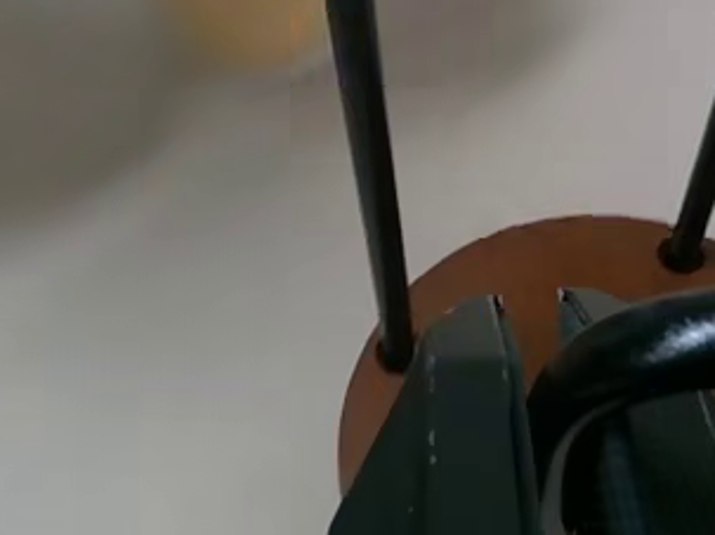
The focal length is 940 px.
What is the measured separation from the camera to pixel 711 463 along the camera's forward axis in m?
0.068

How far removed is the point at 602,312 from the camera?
8.2 centimetres

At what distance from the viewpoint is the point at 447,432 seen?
7.0cm

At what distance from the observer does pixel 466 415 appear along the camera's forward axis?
0.233 ft

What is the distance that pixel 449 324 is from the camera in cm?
8.4
